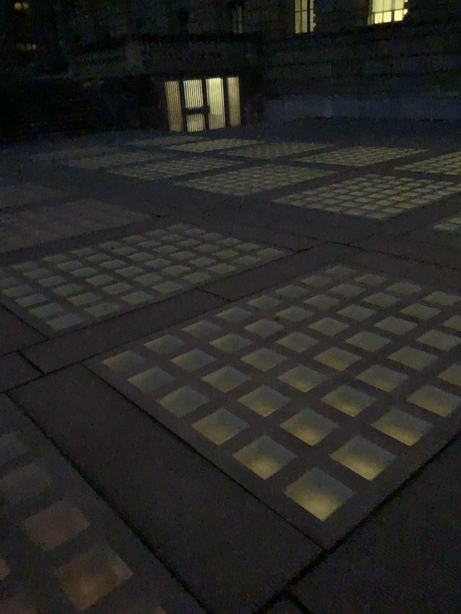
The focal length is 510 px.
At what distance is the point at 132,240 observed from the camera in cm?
481

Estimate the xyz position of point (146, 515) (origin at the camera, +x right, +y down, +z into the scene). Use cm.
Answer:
(-28, 73, 173)

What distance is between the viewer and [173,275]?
154 inches

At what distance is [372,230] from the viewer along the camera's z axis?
4.70m

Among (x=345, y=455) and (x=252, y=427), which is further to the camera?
(x=252, y=427)

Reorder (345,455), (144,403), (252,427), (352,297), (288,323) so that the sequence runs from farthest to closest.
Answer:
(352,297)
(288,323)
(144,403)
(252,427)
(345,455)

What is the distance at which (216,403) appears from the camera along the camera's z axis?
233cm

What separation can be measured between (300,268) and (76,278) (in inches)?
68.1

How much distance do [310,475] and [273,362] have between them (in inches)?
32.8

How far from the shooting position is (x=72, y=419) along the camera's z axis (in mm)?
2258

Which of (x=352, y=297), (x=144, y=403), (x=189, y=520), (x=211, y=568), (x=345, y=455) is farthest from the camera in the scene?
(x=352, y=297)

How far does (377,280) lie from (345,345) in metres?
1.01

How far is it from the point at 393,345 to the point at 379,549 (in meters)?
1.34

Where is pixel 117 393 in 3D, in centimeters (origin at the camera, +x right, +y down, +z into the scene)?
(-53, 44, 244)

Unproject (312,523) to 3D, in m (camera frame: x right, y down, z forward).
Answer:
(0.27, 0.73, 1.66)

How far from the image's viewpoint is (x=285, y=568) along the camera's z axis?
1.51 metres

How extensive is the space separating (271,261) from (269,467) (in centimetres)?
238

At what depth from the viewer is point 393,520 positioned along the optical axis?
65.5 inches

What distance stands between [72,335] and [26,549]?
5.08 feet

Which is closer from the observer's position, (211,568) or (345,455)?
(211,568)

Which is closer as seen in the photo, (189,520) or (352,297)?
(189,520)

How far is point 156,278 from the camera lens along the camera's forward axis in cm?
389

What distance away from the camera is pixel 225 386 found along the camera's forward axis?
8.07ft
